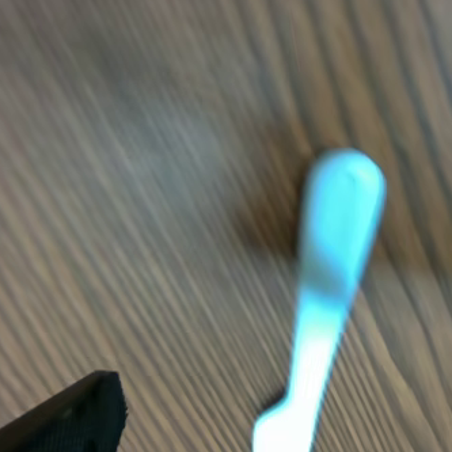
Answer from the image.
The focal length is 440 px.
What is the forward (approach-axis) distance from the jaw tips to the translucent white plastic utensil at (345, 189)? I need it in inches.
2.1
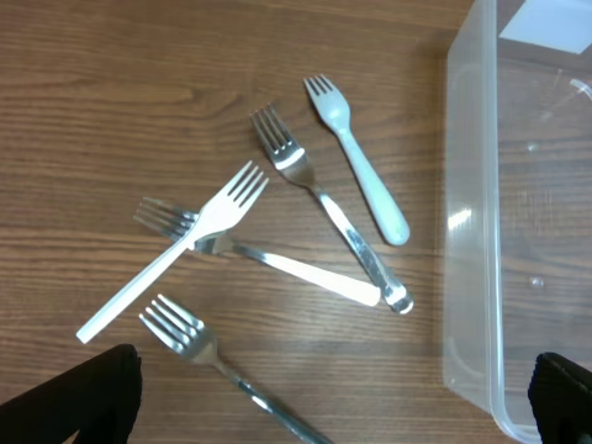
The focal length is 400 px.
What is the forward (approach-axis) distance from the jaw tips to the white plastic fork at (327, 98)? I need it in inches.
10.6
